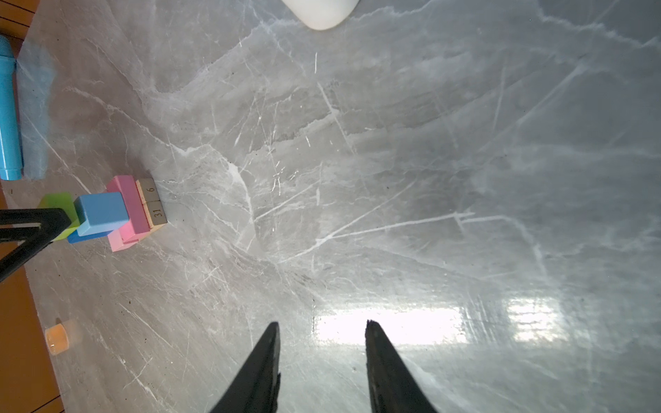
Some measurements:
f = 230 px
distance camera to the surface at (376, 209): 15.0 cm
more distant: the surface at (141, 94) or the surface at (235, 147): The surface at (141, 94)
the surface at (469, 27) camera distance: 11.7 cm
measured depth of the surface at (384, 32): 13.3 cm
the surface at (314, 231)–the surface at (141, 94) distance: 24.0 cm
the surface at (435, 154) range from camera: 13.1 cm
